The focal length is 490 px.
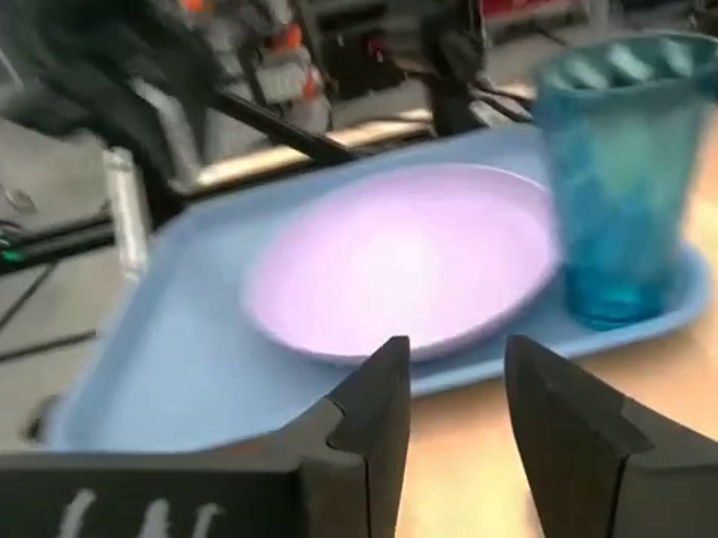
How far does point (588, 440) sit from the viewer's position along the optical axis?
62 mm

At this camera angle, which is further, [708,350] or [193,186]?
[193,186]

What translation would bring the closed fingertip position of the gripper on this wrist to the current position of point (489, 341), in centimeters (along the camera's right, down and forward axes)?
(6.3, 2.8, 19.8)

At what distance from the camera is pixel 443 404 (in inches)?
11.10

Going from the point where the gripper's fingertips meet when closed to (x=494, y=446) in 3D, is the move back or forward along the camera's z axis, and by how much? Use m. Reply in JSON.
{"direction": "forward", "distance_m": 0.143}

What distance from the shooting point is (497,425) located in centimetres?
25.9

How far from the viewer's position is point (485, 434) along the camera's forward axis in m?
0.257

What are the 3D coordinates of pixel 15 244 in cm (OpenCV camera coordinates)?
(-43.0, -3.1, 64.9)

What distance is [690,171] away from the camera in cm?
22.1

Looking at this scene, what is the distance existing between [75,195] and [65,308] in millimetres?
1317

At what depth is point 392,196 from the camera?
45.6 centimetres

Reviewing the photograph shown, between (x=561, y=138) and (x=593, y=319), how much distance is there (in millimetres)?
122

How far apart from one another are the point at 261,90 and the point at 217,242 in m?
2.332

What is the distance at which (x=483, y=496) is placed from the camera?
0.231 metres

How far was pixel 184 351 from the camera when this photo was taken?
40.1 centimetres

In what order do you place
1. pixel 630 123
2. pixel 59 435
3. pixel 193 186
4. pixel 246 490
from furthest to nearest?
pixel 193 186, pixel 59 435, pixel 630 123, pixel 246 490

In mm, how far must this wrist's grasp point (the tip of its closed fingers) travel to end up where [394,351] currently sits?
21

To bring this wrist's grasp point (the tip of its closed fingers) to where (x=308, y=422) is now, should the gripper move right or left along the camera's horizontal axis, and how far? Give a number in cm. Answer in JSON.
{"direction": "left", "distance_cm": 2.9}

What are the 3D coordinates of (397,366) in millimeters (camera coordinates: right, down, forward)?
(7, 18, 86)

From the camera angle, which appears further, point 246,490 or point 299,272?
point 299,272

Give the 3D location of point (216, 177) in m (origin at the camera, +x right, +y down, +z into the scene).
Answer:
(-0.195, -0.127, 0.690)

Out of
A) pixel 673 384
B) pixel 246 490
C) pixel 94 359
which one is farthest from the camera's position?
pixel 94 359

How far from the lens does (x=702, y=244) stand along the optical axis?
1.036 ft

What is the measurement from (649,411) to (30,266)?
0.735m

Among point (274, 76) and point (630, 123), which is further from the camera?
point (274, 76)

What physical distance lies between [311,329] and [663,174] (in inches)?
9.69

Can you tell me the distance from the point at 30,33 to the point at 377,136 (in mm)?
396
